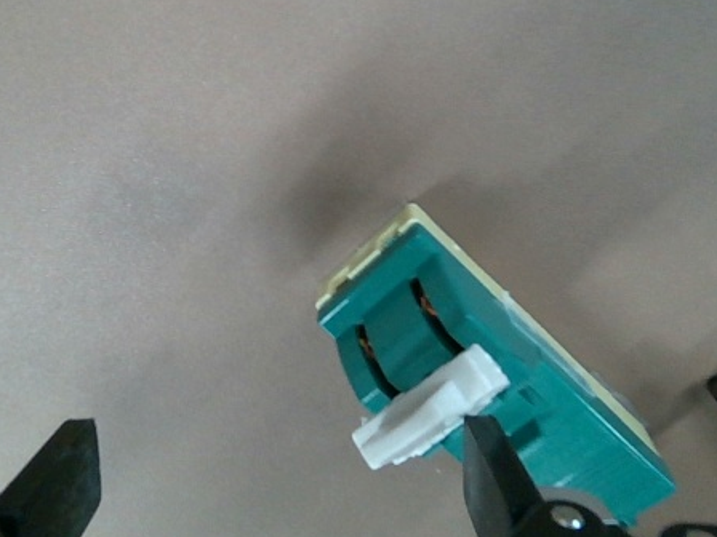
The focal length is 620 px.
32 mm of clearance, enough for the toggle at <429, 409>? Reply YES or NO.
YES
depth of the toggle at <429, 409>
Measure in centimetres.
Close to 15.8 cm.
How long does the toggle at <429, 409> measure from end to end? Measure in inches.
Probably 1.7 in.
